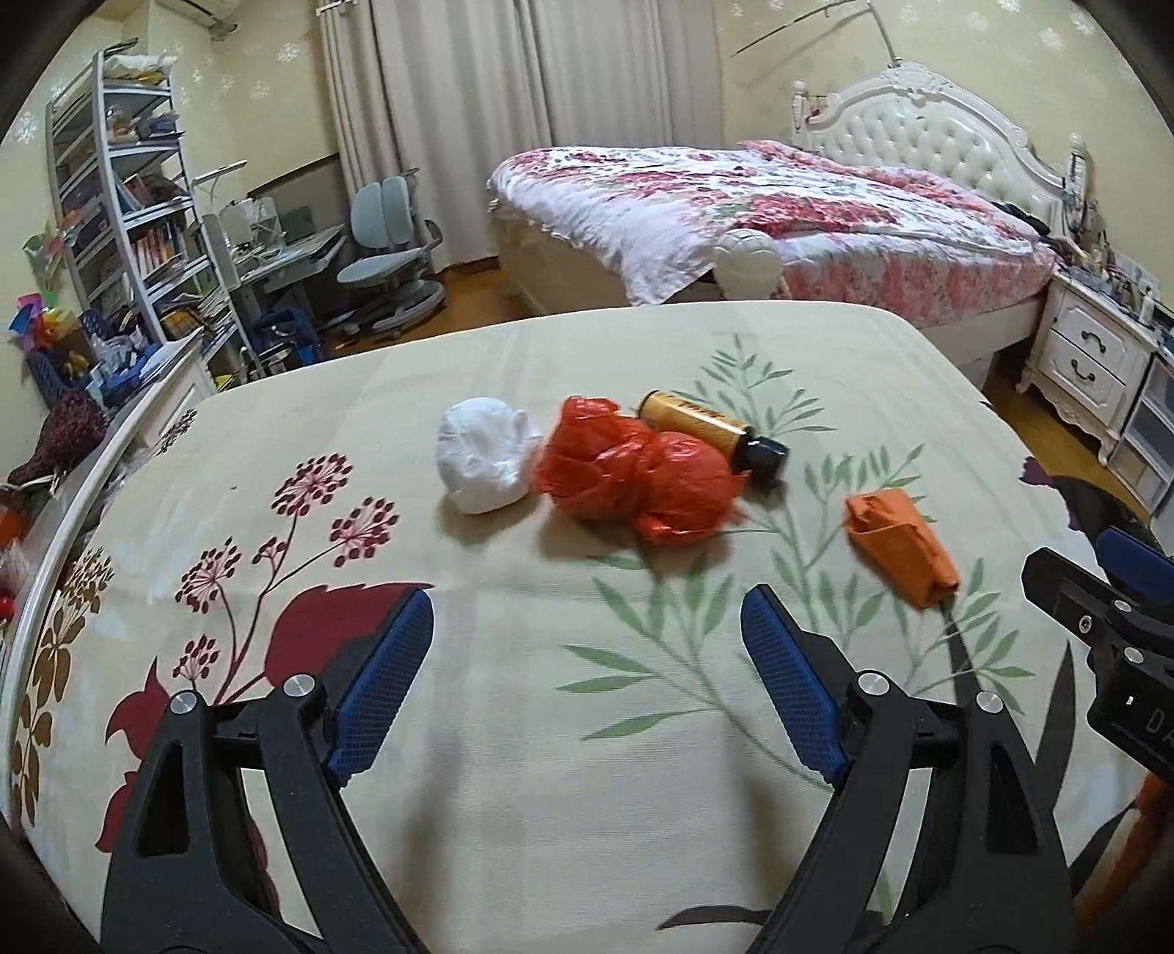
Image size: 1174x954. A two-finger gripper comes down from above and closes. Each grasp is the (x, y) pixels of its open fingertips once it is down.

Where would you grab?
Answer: [[523, 512], [757, 513]]

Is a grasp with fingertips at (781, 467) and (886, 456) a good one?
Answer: No

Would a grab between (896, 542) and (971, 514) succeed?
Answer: No

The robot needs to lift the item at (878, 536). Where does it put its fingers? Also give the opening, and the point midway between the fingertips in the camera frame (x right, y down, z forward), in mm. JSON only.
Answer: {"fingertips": [[849, 567], [935, 528]], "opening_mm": 52, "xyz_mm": [122, 29, 148]}

